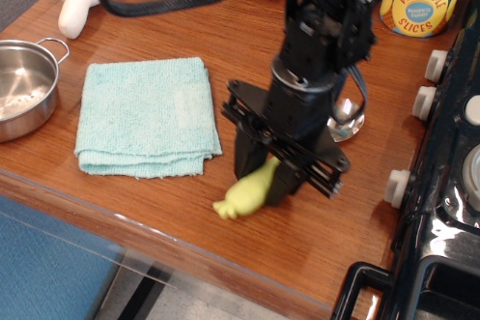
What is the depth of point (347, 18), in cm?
30.1
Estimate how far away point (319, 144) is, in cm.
37.4
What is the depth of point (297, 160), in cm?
37.9
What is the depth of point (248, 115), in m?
0.398
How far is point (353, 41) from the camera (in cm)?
32.5
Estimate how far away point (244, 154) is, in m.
0.404
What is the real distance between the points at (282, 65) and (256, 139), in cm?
6.7
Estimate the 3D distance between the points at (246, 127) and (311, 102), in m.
0.057
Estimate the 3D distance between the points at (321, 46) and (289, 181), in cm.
10.2
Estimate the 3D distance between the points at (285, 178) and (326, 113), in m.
0.051
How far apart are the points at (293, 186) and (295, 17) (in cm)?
11.6
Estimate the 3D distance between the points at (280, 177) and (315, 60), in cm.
9.4
